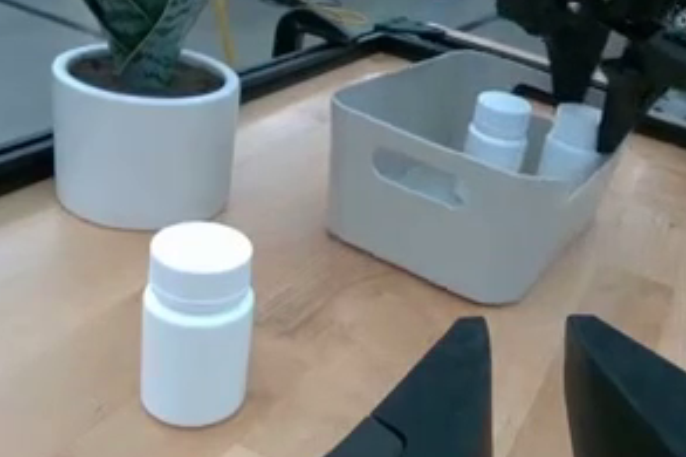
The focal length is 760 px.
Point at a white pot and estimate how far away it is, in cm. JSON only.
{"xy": [146, 148], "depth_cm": 37.8}
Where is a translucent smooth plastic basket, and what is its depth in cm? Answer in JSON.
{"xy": [474, 223], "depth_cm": 37.6}
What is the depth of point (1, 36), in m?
2.506
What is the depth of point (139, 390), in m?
0.296
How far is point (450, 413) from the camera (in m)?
0.075
